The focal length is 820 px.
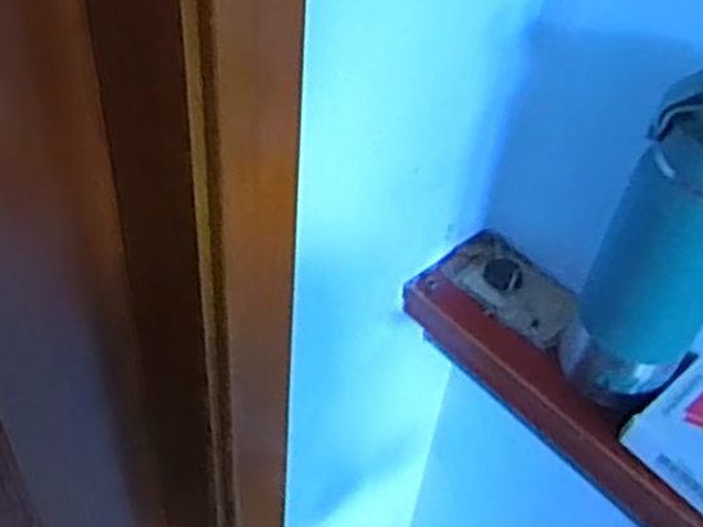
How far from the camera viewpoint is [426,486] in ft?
3.740

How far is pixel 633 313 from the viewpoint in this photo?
0.589m

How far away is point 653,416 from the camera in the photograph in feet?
2.019

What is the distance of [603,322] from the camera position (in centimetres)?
60.4

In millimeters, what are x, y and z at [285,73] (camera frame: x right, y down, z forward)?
(-35, -100, 418)

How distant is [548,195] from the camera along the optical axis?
684 mm

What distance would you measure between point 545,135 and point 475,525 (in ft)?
2.082

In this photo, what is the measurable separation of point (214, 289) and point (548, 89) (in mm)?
298

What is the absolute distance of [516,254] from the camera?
738 millimetres

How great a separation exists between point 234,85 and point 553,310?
1.276 ft

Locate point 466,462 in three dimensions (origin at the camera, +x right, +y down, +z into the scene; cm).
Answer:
(14.2, 25.1, 110.6)

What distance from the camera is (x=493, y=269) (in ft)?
2.359

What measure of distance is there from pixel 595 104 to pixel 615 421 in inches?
9.05

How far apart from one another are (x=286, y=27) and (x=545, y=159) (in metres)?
0.327

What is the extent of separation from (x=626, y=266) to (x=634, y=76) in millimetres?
130

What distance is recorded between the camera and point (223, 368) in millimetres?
562

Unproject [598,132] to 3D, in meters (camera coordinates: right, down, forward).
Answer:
(0.180, -0.099, 0.619)

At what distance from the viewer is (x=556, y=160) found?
65.9 cm
